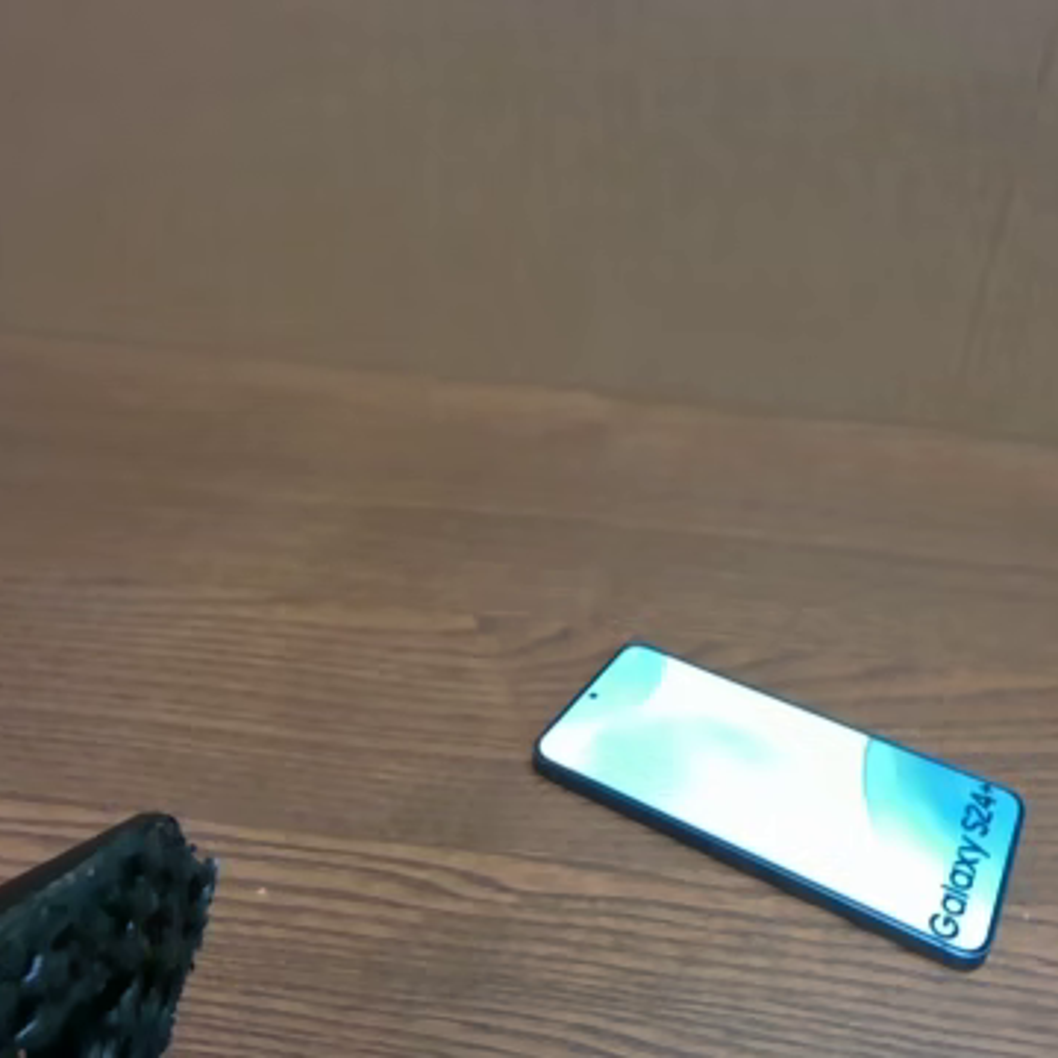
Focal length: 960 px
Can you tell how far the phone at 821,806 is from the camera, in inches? Roughly 12.6 in.
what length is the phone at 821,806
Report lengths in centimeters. Roughly 15.7 cm.
